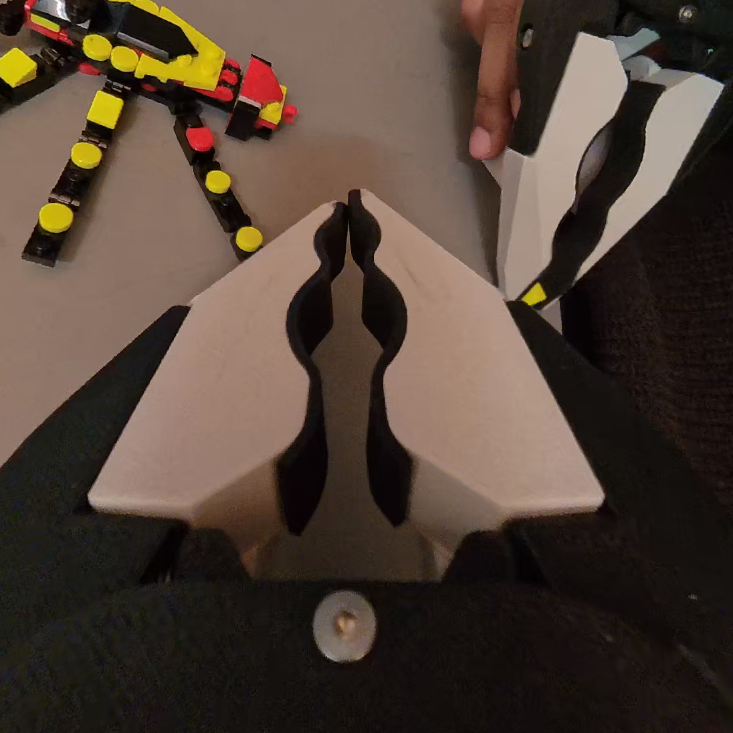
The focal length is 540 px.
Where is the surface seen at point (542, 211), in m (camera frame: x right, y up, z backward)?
(0.062, 0.056, -0.184)

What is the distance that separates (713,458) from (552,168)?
0.12 m

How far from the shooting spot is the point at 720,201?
23.4 centimetres

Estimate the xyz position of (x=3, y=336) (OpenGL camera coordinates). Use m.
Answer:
(-0.093, 0.009, -0.137)

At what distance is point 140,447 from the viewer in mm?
74

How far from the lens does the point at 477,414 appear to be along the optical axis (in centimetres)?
7.9

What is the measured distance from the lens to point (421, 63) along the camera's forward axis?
0.800 feet

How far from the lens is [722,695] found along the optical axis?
54mm

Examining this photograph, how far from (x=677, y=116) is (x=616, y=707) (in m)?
0.19

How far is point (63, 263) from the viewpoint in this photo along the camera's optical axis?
0.483 feet

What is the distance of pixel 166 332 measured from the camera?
90mm

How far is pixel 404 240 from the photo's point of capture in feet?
0.36

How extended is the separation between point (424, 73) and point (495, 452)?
22.8 centimetres

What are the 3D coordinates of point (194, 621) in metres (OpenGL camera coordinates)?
(-0.016, -0.023, -0.056)

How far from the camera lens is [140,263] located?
0.16 metres
